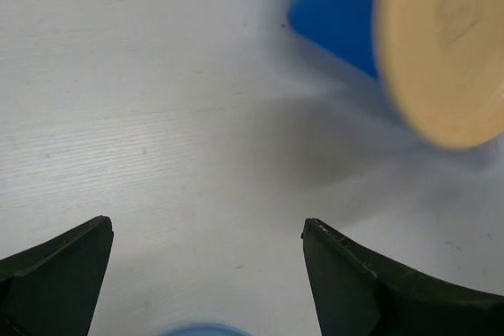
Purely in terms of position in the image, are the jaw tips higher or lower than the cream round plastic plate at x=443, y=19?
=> lower
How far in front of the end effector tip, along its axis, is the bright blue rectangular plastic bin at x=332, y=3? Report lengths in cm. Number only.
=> 31.5
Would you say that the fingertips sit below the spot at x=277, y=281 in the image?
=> no
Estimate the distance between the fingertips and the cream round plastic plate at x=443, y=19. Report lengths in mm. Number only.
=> 228
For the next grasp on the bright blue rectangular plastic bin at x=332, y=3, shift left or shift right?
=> right
